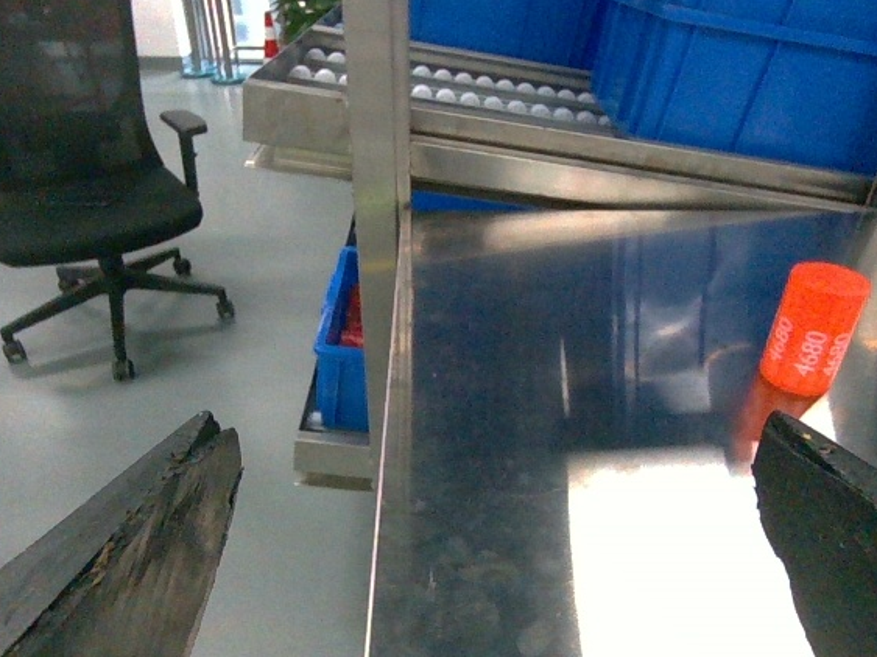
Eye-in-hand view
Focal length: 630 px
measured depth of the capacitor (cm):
41.2
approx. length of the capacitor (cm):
9.3
